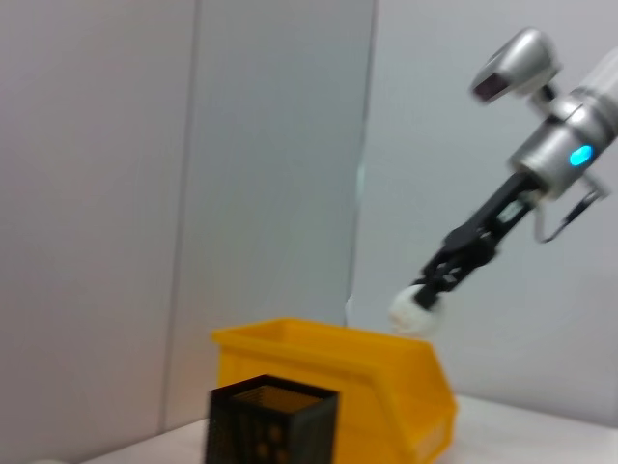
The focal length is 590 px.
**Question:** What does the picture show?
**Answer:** A blurry view of a robot arm gripping something pale and round above a yellow bin, with a black open-topped holder in front and pale panels behind.

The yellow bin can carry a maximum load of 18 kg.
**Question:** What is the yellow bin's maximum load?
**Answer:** 18 kg

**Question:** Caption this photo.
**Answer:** A robot arm holds a round white object over a yellow bin.

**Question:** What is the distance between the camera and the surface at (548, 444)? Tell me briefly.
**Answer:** The surface at (548, 444) sits about 69.9 centimeters away.

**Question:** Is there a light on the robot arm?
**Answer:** Yes, a blue light is glowing on the arm.

